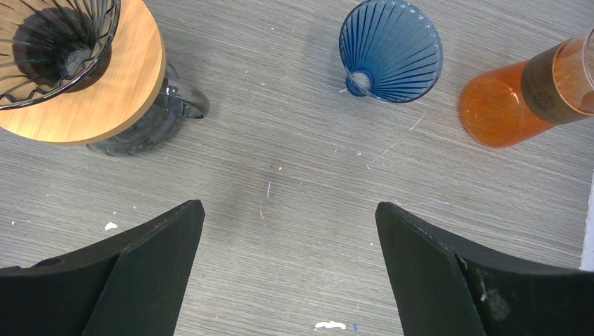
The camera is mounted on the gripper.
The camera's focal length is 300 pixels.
measured depth of the spot at (411,232) (cm) = 11
estimated depth of the spot at (387,36) (cm) = 29
distance camera to the spot at (414,218) (cm) = 12
nearer item, the spot at (403,82) vs the spot at (588,239) = spot at (403,82)
distance from camera to the spot at (382,44) (cm) = 30
viewer distance to the spot at (583,182) (cm) = 37
